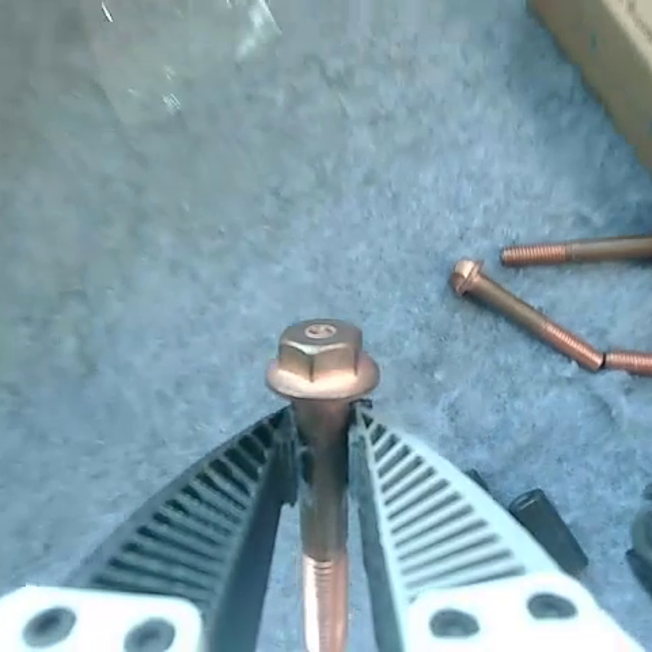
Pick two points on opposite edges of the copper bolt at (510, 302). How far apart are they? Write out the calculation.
Physical size ≈ 7.4 cm
Edges: (454, 269), (604, 356)
Size in the image = √((604 − 454)² + (356 − 269)²) = 173 px
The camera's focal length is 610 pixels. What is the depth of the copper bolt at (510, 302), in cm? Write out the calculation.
Depth = focal length × physical size / size in the image = 610 × 7.4 / 173 = 26.1 cm
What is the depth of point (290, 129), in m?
0.30
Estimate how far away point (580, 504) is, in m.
0.27
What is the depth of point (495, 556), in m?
0.08
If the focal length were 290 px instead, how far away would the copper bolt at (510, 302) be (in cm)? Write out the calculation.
Depth = focal length × physical size / size in the image = 290 × 7.4 / 173 = 12.4 cm
